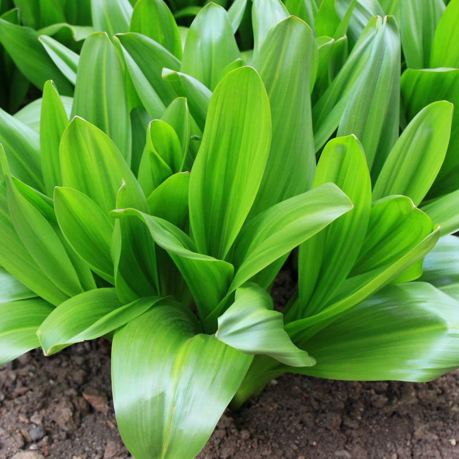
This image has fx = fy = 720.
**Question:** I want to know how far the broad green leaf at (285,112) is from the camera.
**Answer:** 62.7 cm.

